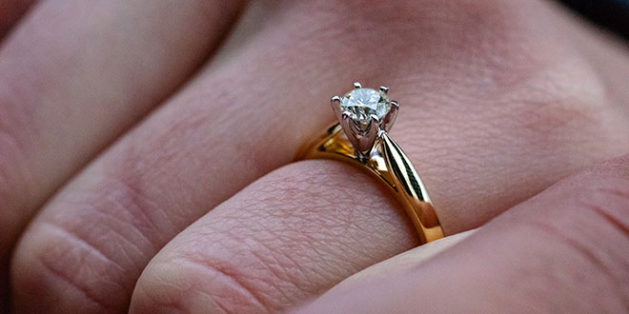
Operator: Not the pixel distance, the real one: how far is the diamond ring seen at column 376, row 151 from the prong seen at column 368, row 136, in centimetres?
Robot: 0.2 centimetres
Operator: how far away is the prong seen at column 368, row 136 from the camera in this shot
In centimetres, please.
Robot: 10.2 centimetres
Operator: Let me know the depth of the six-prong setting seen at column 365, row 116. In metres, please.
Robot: 0.101 metres
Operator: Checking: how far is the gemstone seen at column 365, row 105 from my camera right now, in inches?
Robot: 4.0 inches
